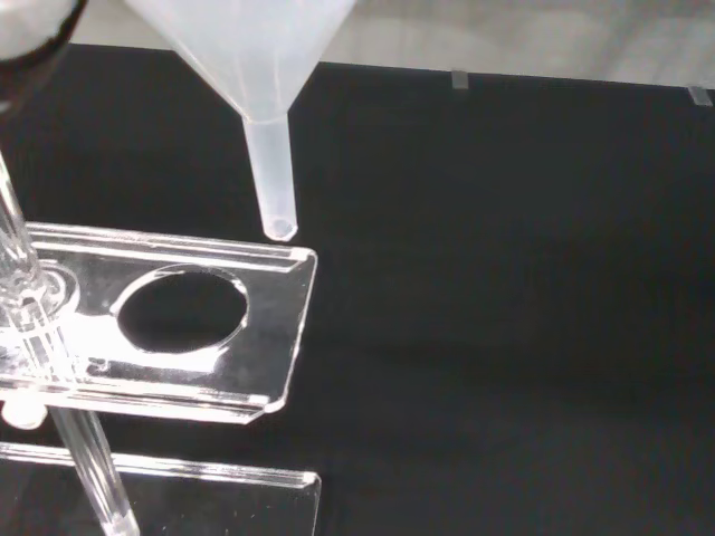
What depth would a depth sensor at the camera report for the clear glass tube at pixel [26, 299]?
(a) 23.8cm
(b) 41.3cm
(a)
